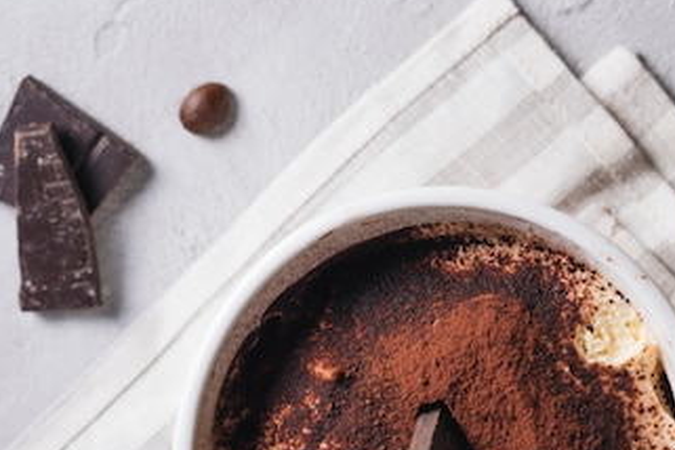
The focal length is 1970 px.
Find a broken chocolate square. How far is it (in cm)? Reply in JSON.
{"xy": [51, 228], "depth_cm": 37.8}
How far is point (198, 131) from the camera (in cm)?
37.6
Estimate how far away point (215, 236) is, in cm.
37.7
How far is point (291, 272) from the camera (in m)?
0.318
